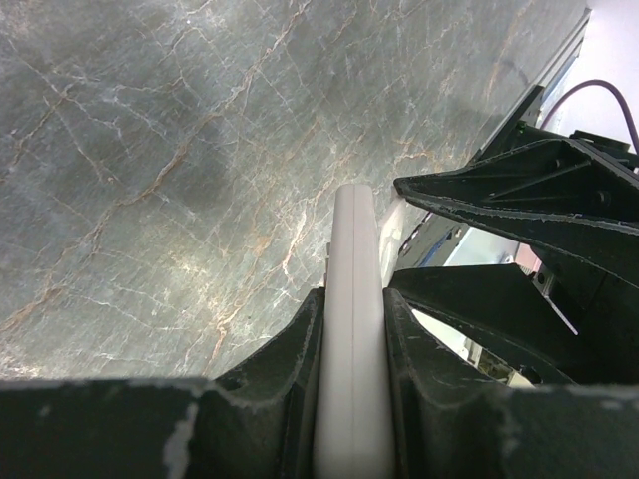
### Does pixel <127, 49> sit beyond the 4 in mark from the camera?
yes

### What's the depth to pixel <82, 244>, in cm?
14.9

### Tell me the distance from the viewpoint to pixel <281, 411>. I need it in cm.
6.5

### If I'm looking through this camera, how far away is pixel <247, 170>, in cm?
19.3

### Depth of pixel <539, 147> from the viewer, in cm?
18.1

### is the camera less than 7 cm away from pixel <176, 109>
no

